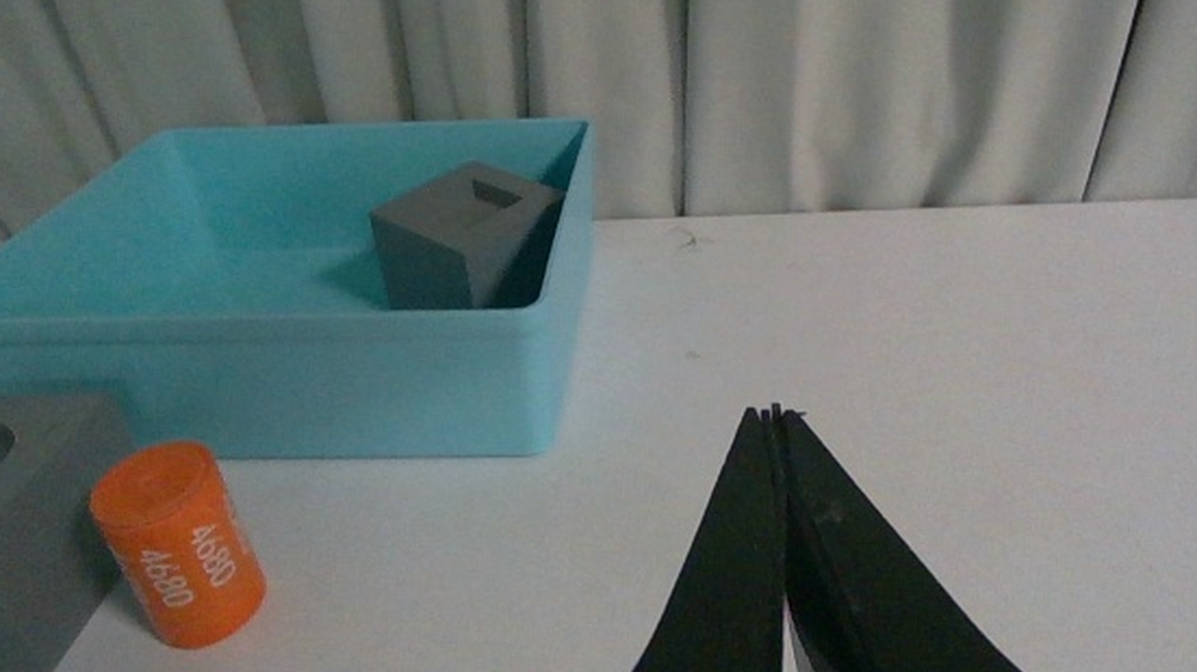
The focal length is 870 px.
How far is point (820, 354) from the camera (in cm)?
54.4
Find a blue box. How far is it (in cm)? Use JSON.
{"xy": [200, 287], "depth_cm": 63.1}
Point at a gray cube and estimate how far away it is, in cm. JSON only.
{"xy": [42, 449], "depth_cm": 37.7}
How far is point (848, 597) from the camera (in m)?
0.07
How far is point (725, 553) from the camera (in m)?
0.07
